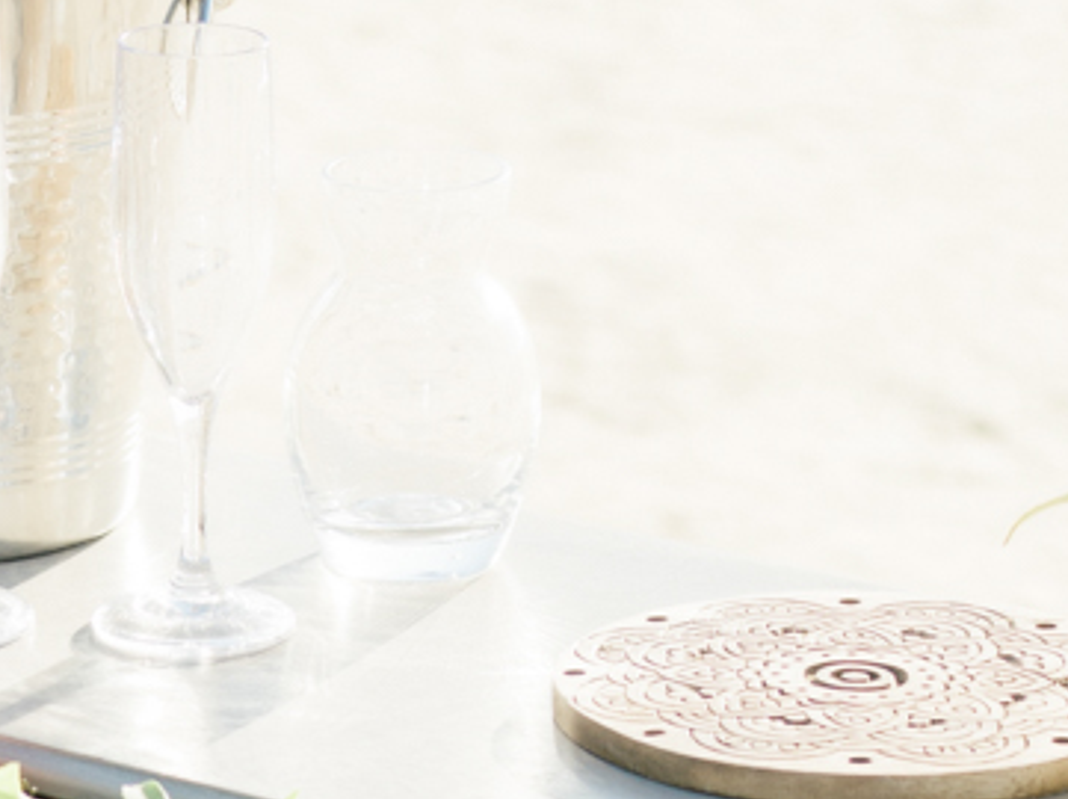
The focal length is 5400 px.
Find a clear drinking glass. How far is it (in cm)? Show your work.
Location: (196, 297)
Edges: (196, 25), (196, 652)
Span in pixels = 652 - 25 = 627 px
Real span ≈ 20.6 cm
Distance from the camera = focal length * real span / span in pixels = 5400 * 20.6 / 627 = 177.4 cm
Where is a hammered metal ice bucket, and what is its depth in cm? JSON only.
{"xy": [57, 226], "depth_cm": 186.5}
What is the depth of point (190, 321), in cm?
179.2
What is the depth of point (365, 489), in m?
1.89
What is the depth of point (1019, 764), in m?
1.70
